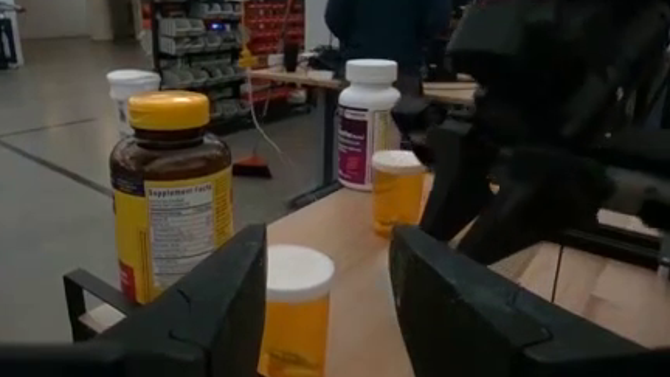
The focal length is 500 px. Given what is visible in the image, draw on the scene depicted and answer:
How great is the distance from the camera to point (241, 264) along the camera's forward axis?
83 mm

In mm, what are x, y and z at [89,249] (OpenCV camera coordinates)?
(-1221, 301, 2405)

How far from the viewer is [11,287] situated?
6.734 feet

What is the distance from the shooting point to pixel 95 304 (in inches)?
12.68

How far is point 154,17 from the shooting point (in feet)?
12.51

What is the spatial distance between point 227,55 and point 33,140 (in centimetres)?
182.1

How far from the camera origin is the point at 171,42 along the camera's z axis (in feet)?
12.80

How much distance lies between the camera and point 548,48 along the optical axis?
9.57 inches

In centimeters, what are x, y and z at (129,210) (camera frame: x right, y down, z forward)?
(-11.6, 1.2, 27.4)

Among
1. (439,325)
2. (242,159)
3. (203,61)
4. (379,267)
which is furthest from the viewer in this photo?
(203,61)

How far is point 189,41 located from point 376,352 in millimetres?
4111

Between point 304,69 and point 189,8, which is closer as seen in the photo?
point 304,69

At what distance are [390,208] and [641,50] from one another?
205 millimetres

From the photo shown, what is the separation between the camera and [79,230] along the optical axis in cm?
257.4

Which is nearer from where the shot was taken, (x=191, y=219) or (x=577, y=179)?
(x=577, y=179)

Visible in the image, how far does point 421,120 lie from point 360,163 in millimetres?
182

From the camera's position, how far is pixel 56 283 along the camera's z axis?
210.0 centimetres
